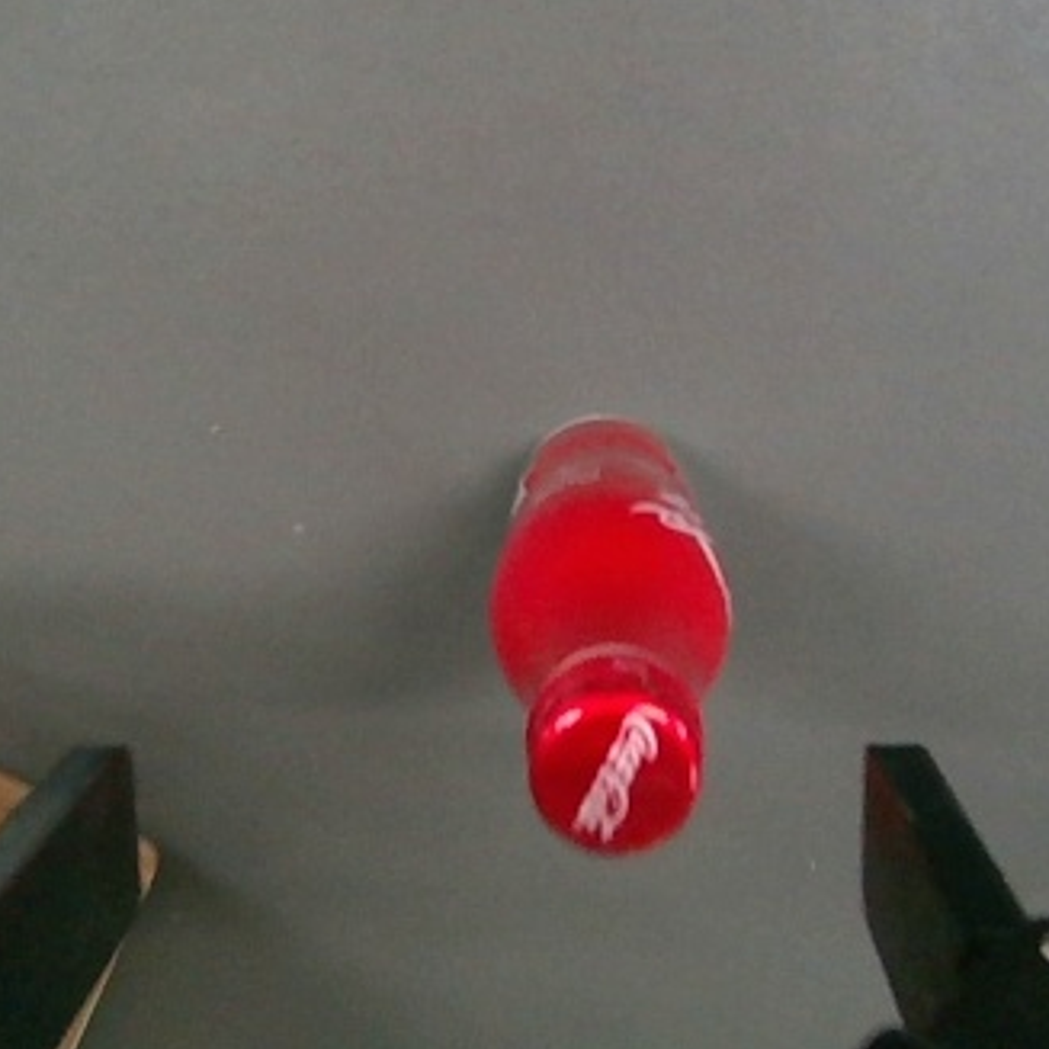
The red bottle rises one hundred eighty-seven millimetres from the table.
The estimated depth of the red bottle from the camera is two hundred twenty-six millimetres.
